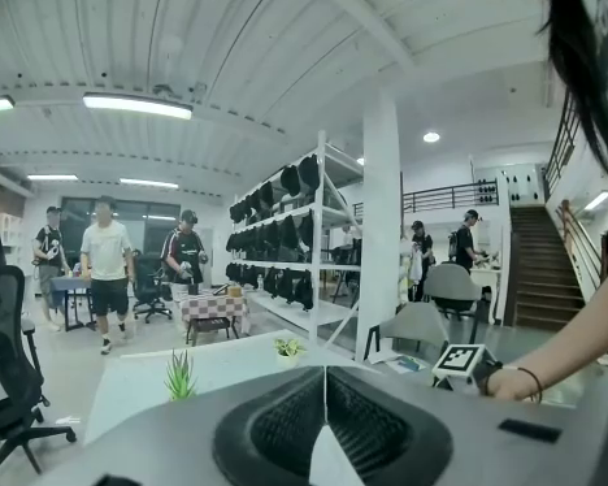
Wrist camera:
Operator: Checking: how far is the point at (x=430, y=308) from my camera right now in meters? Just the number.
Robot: 1.19
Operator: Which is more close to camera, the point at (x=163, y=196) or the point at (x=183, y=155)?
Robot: point at (x=183, y=155)
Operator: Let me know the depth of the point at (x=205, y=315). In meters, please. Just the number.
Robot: 1.74
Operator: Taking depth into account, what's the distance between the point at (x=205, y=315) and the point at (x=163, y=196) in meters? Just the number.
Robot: 4.66
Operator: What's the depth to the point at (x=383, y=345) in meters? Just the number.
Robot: 1.43
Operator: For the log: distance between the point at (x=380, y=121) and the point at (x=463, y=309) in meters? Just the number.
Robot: 1.78
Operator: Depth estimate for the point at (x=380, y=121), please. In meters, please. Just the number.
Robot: 1.56
